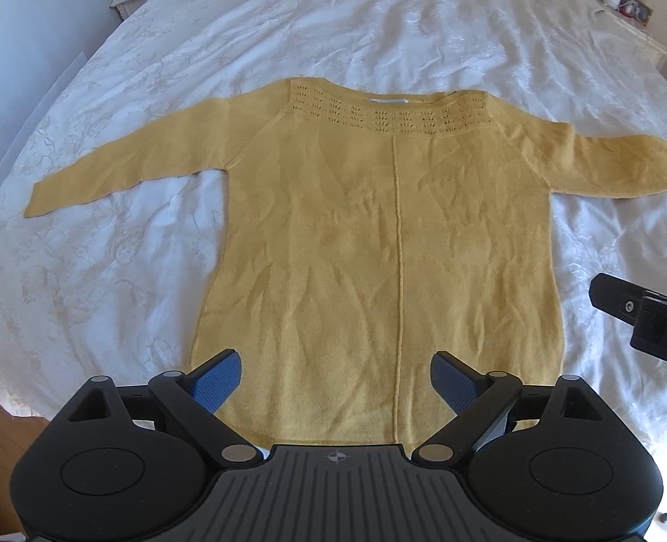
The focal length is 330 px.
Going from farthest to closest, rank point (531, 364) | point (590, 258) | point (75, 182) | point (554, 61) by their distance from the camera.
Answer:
point (554, 61) > point (75, 182) > point (590, 258) > point (531, 364)

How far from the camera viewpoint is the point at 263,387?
291 millimetres

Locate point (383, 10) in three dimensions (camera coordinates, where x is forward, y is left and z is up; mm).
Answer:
(519, -99, 533)

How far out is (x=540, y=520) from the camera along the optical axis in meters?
0.035

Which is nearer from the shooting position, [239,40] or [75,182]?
[75,182]

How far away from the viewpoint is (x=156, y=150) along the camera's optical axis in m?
0.403

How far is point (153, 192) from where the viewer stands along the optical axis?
38.3 cm

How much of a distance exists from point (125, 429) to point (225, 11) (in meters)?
0.807

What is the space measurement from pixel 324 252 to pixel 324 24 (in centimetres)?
47.2

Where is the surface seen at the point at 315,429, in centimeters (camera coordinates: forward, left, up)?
(28.3, 1.7, -14.7)

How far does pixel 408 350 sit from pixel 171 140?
0.413 meters

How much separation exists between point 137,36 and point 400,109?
2.173 feet

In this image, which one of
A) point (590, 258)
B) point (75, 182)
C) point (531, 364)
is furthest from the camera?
point (75, 182)

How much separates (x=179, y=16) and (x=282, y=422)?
0.860 meters

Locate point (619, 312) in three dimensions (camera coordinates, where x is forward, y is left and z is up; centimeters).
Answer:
(10.7, -12.9, -1.8)

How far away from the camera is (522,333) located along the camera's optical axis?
0.291m

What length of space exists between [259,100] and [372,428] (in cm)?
44.0

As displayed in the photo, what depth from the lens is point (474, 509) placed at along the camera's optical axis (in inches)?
1.67

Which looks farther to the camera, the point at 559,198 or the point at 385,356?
the point at 559,198

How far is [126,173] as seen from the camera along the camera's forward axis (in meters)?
0.394

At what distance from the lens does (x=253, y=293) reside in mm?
325

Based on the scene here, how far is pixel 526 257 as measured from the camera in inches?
12.54
